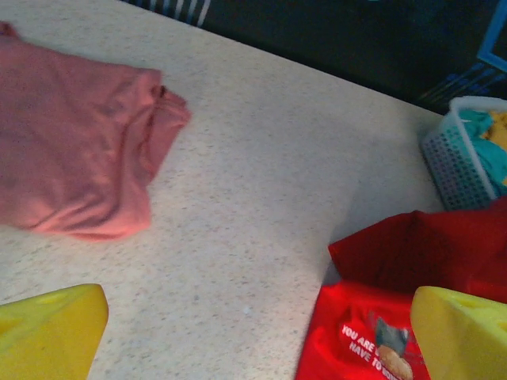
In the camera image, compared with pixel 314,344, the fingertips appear higher.
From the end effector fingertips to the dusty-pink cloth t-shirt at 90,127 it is 12.5 inches.
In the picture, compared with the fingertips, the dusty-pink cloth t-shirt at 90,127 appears higher.
